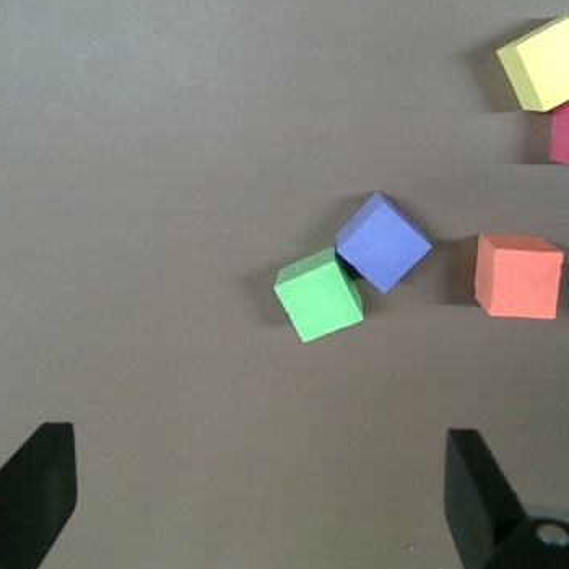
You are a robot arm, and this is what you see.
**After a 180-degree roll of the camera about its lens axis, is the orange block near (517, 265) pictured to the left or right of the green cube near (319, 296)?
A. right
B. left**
B.

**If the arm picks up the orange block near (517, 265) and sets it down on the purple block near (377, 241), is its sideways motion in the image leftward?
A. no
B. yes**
B.

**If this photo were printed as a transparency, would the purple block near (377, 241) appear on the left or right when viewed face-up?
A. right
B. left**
A.

